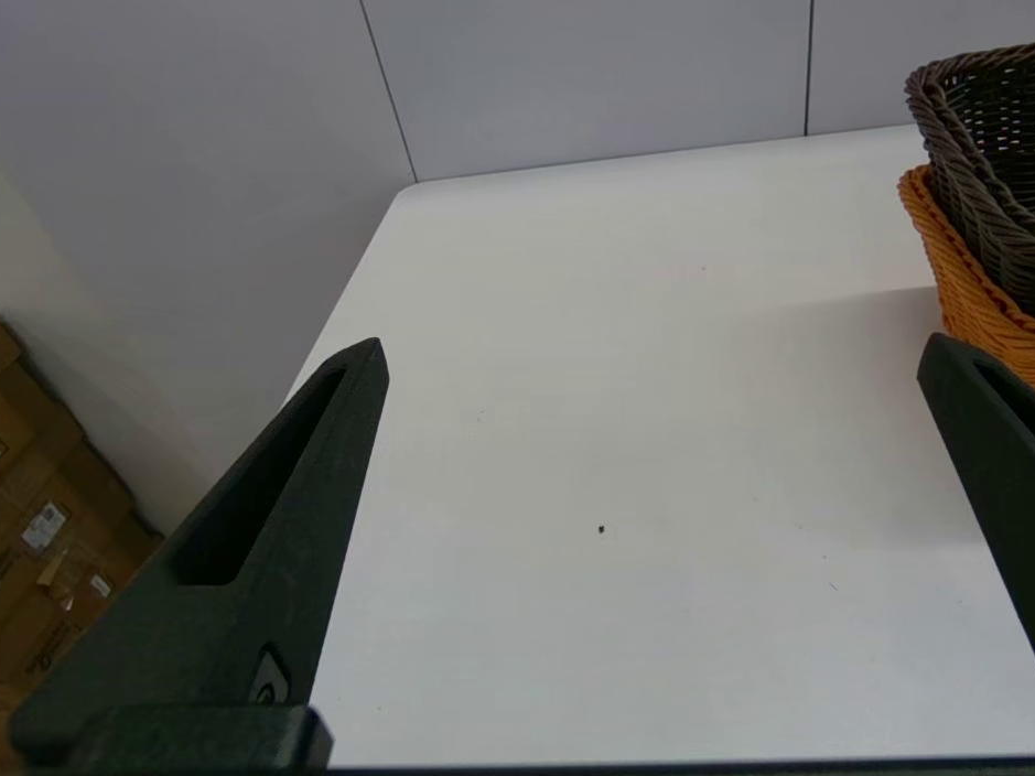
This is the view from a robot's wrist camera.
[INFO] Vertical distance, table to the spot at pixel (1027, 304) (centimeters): 9.2
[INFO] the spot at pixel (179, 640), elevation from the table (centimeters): 23.5
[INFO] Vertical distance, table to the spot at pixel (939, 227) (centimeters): 9.0
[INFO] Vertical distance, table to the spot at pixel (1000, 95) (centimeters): 11.5
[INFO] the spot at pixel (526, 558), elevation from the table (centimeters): 0.0
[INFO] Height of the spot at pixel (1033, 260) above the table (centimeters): 11.6
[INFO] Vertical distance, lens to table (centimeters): 29.2
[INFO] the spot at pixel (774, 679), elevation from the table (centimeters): 0.0
